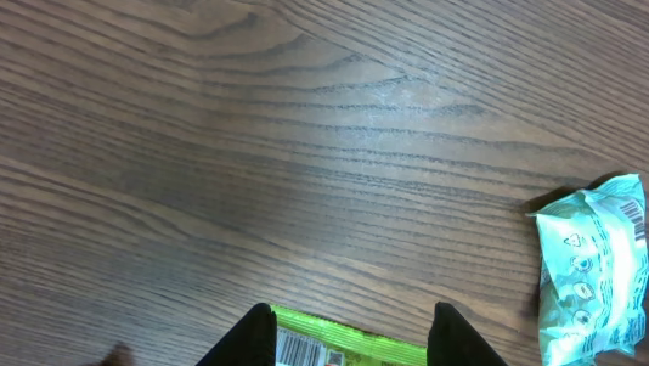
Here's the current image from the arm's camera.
What is the depth value of the spot at (97, 75)? Report lengths in centimetres.

22.3cm

I'd like the distance from the camera to the spot at (43, 32). Report lengths in centimetres.

21.7cm

depth of the spot at (616, 74)
Report lengths in centimetres.

24.3cm

is the camera less than 15cm away from the spot at (314, 128)
Write 1 for yes and 0 for no.

0

The spot at (230, 61) — depth? Report lengths in centimetres.

22.6cm

What depth would a depth sensor at the camera report for the spot at (526, 129)? Report lengths in centimetres.

24.6cm

depth from camera for the spot at (638, 175)
Report lengths in centimetres.

25.7cm

